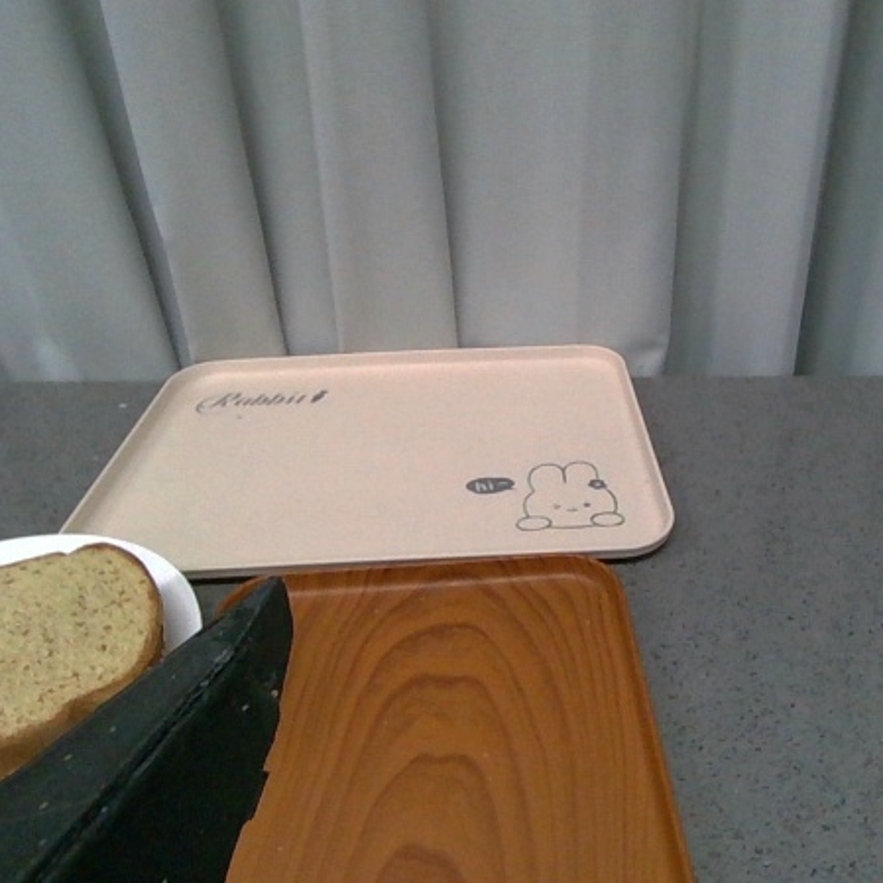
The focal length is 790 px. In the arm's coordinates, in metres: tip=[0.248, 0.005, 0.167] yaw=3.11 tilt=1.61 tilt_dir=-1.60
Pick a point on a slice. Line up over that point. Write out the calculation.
Slice: pixel (14, 647)
Spot straight below the gripper: below the picture
Error right in the picture ≈ -0.233 m
Error up in the picture ≈ 0.164 m
Picture right, in the arm's axes = (cos(yaw), sin(yaw)) = (cos(3.11), sin(3.11)) = (-1.000, 0.032)
Picture up, in the arm's axes = (-sin(yaw), cos(yaw)) = (-0.032, -1.000)
Move = error right × picture right + error up × picture up = -0.233 × (-1.000, 0.032) + 0.164 × (-0.032, -1.000) = (0.228, -0.171) m
Target = tip + move = (0.248, 0.005) + (0.228, -0.171) = (0.476, -0.166) m
Length of the move = √(0.228² + (-0.171)²) = 0.285 m
Lined up already (within 0.02 m)? 0.285 ≥ 0.02, so no
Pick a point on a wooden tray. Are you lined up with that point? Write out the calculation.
Wooden tray: pixel (469, 736)
Spot straight below the gripper: below the picture
Error right in the picture ≈ -0.047 m
Error up in the picture ≈ 0.174 m
Picture right, in the arm's axes = (cos(yaw), sin(yaw)) = (cos(3.11), sin(3.11)) = (-1.000, 0.032)
Picture up, in the arm's axes = (-sin(yaw), cos(yaw)) = (-0.032, -1.000)
Move = error right × picture right + error up × picture up = -0.047 × (-1.000, 0.032) + 0.174 × (-0.032, -1.000) = (0.041, -0.176) m
Target = tip + move = (0.248, 0.005) + (0.041, -0.176) = (0.289, -0.171) m
Length of the move = √(0.041² + (-0.176)²) = 0.181 m
Lined up (within 0.02 m)? 0.181 ≥ 0.02, so no
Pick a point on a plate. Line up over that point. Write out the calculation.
Plate: pixel (181, 612)
Spot straight below the gripper: below the picture
Error right in the picture ≈ -0.192 m
Error up in the picture ≈ 0.220 m
Picture right, in the arm's axes = (cos(yaw), sin(yaw)) = (cos(3.11), sin(3.11)) = (-1.000, 0.032)
Picture up, in the arm's axes = (-sin(yaw), cos(yaw)) = (-0.032, -1.000)
Move = error right × picture right + error up × picture up = -0.192 × (-1.000, 0.032) + 0.220 × (-0.032, -1.000) = (0.185, -0.226) m
Target = tip + move = (0.248, 0.005) + (0.185, -0.226) = (0.433, -0.221) m
Length of the move = √(0.185² + (-0.226)²) = 0.292 m
Lined up already (within 0.02 m)? 0.292 ≥ 0.02, so no
